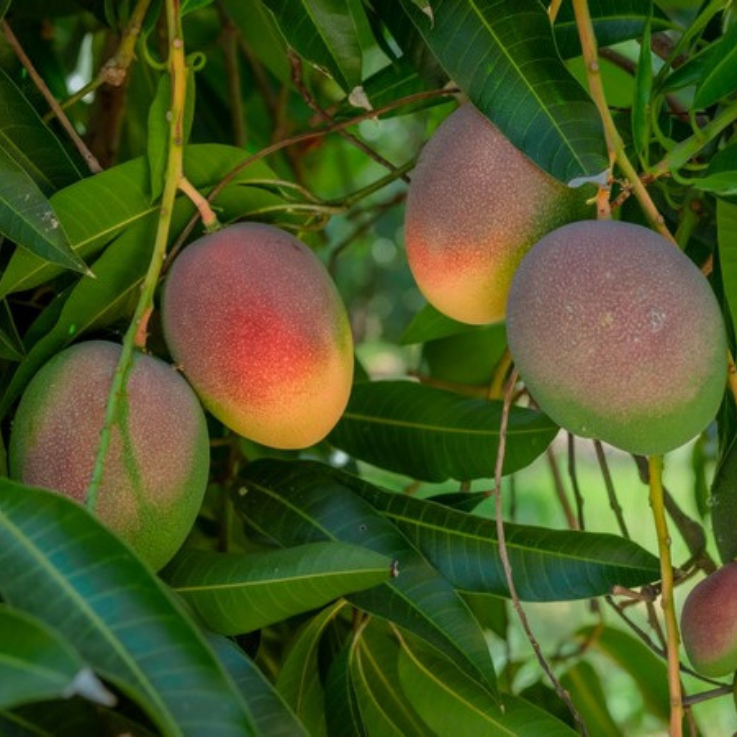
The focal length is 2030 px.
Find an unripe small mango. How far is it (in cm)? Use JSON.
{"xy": [618, 336], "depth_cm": 80.7}
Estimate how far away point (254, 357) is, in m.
0.885
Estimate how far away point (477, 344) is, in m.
1.157
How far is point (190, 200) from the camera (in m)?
0.937
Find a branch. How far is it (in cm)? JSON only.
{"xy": [49, 99], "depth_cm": 95.3}
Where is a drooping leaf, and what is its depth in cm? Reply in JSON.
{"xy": [523, 542], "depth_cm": 92.4}
